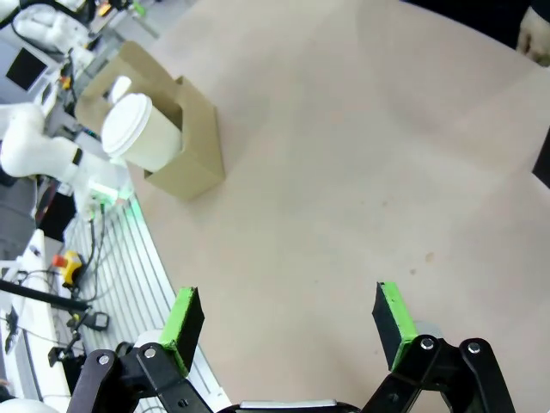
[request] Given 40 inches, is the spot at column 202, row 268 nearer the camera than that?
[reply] yes
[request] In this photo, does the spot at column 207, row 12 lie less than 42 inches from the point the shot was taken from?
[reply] yes
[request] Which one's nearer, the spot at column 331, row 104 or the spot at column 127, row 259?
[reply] the spot at column 331, row 104
